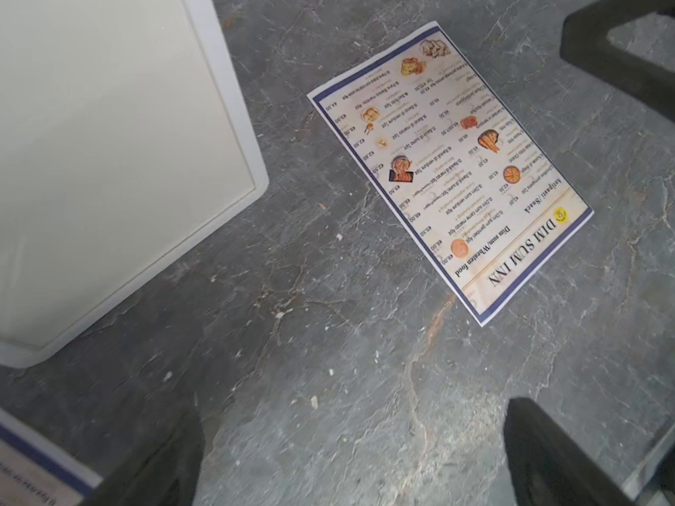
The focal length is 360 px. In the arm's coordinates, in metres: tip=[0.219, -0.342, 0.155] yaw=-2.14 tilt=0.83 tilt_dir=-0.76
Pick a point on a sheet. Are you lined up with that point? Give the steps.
Sheet: pixel (480, 198)
Going straight down, the gripper lands at: (304, 389)
Error right in the image ≈ 0.134 m
Error up in the image ≈ 0.128 m
Image right, in the arm's axes = (cos(yaw), sin(yaw)) = (cos(-2.14), sin(-2.14)) = (-0.539, -0.842)
Image up, in the arm's axes = (-sin(yaw), cos(yaw)) = (0.842, -0.539)
Move = error right × image right + error up × image up = 0.134 × (-0.539, -0.842) + 0.128 × (0.842, -0.539) = (0.036, -0.182) m
Target = tip + move = (0.219, -0.342) + (0.036, -0.182) = (0.255, -0.524) m
Length of the move = √(0.036² + (-0.182)²) = 0.186 m
Lined up (within 0.02 m)? 0.186 ≥ 0.02, so no
